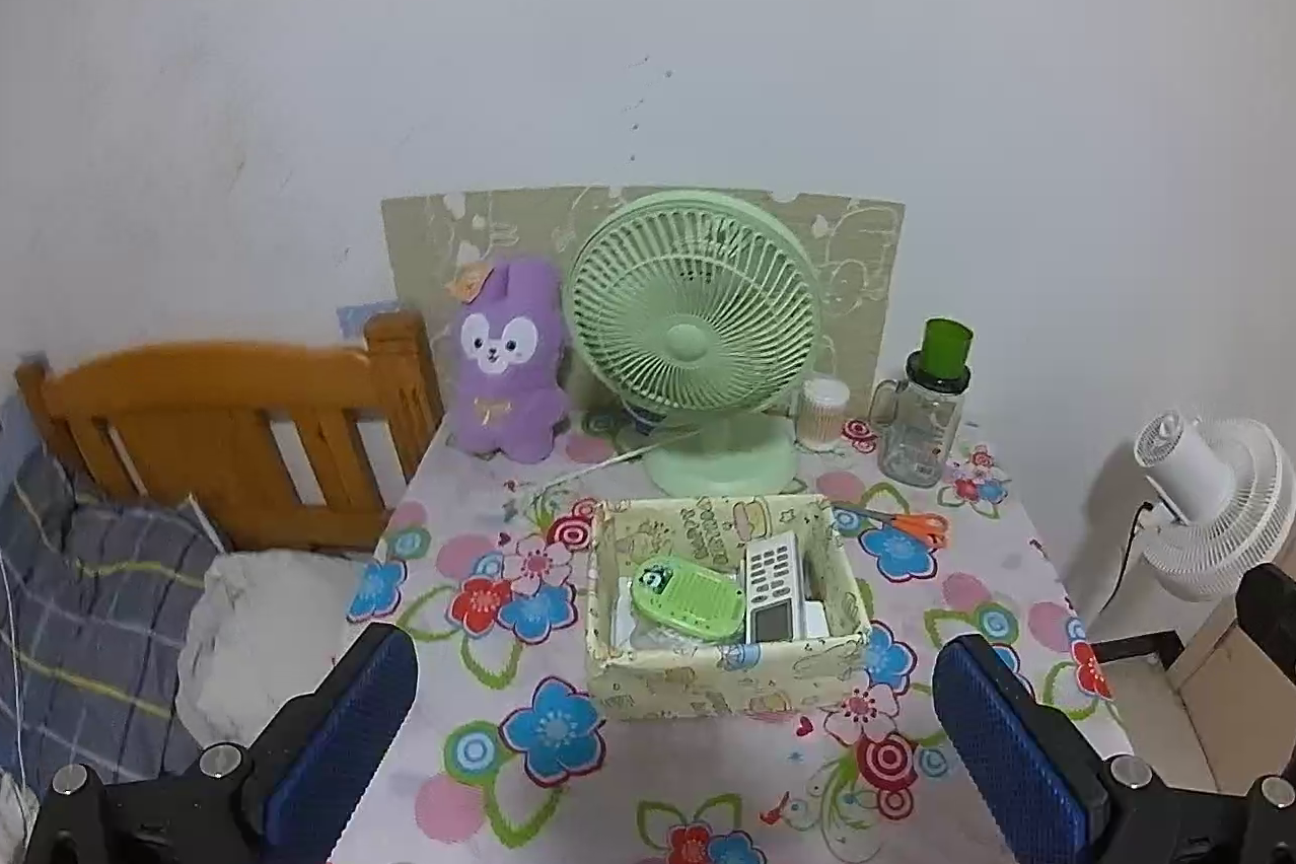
<question>Ranking the green fan and the purple plush toy by distance from the camera, which comes out farther?</question>
<answer>The purple plush toy</answer>
<question>Give the true size of the purple plush toy along its longest axis. Answer in inches.</question>
<answer>8.9 inches</answer>
